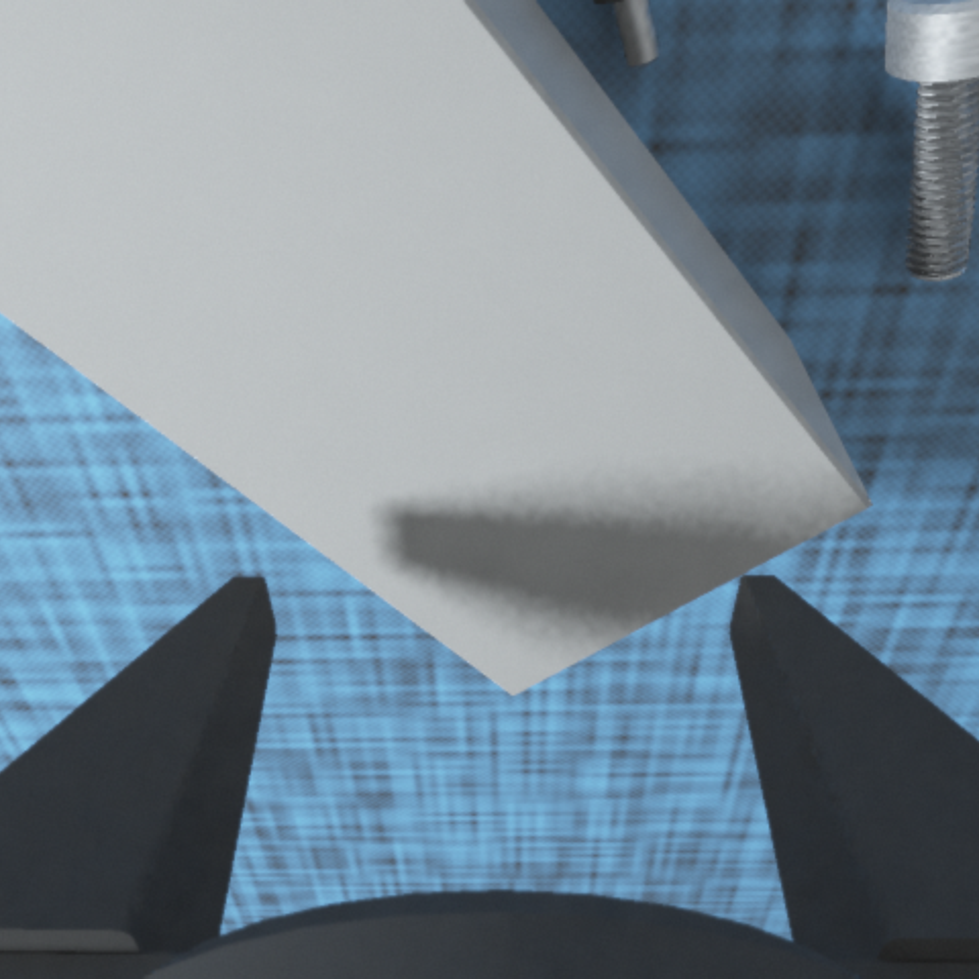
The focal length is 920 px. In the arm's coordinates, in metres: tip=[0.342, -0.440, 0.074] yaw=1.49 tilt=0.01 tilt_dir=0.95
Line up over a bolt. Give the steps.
Bolt: pixel (949, 113)
Going straight down, the gripper lands at: (499, 520)
Gap right in the picture ≈ 0.068 m
Gap up in the picture ≈ 0.048 m
Picture right, in the arm's axes = (cos(yaw), sin(yaw)) = (cos(1.49), sin(1.49)) = (0.081, 0.997)
Picture up, in the arm's axes = (-sin(yaw), cos(yaw)) = (-0.997, 0.081)
Move = gap right × picture right + gap up × picture up = 0.068 × (0.081, 0.997) + 0.048 × (-0.997, 0.081) = (-0.042, 0.072) m
New position = tip + move = (0.342, -0.440) + (-0.042, 0.072) = (0.300, -0.368) m
Length of the move = √((-0.042)² + 0.072²) = 0.083 m
Lined up before moving (within 0.02 m)? 0.083 ≥ 0.02, so no
